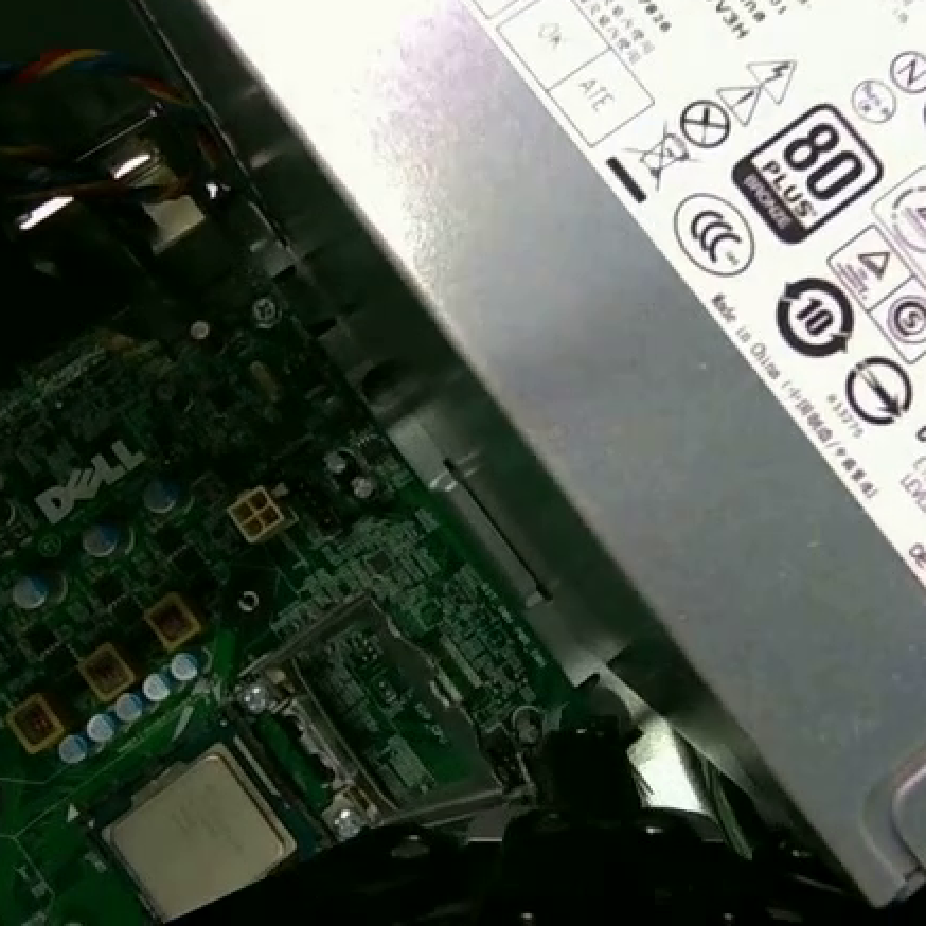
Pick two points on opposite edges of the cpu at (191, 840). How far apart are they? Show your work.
True size ≈ 3.3 cm
Endpoints: (134, 879), (262, 793)
Apparent size = √((262 − 134)² + (879 − 793)²) = 154 px
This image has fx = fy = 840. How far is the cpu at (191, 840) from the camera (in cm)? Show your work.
Depth = focal length × true size / apparent size = 840 × 3.3 / 154 = 18.0 cm
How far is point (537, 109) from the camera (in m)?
0.07
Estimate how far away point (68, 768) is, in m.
0.19
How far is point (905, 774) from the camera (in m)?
0.07
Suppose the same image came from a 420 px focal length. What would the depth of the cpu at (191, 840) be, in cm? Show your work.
Depth = focal length × true size / apparent size = 420 × 3.3 / 154 = 9.0 cm
